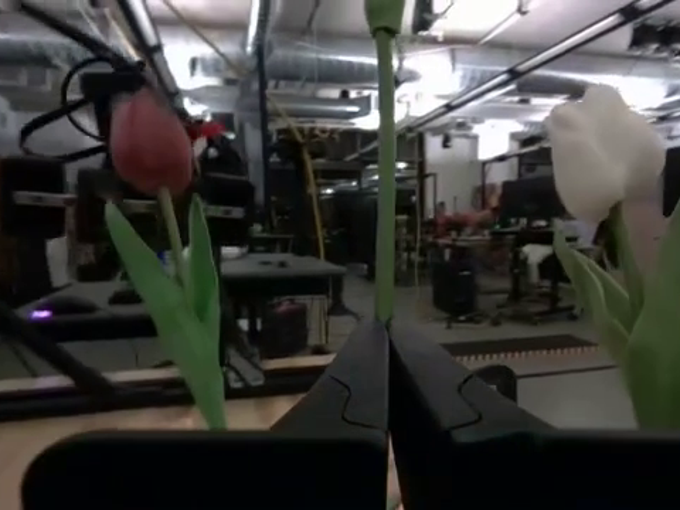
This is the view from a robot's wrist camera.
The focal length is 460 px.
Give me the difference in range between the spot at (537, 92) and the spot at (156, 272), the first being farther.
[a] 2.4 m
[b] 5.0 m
b

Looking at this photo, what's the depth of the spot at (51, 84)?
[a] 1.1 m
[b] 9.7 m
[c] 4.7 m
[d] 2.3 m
c

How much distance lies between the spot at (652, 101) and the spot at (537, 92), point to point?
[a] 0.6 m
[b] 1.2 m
b

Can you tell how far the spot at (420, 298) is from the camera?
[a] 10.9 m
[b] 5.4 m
b

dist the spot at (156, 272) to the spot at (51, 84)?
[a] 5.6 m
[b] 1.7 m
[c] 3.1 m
a

